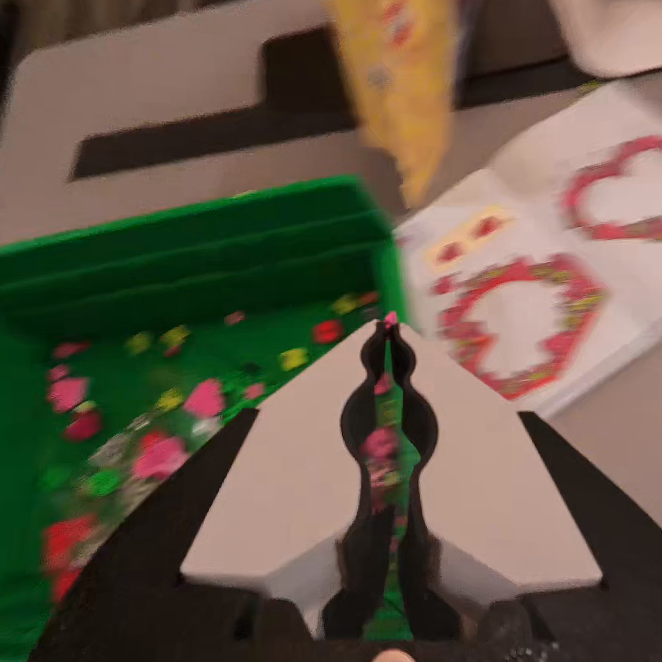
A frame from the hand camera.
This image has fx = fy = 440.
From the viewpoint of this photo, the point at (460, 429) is 9.0 centimetres away.
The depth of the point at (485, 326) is 28.3 centimetres.
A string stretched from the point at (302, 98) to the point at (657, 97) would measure 28.1 centimetres.
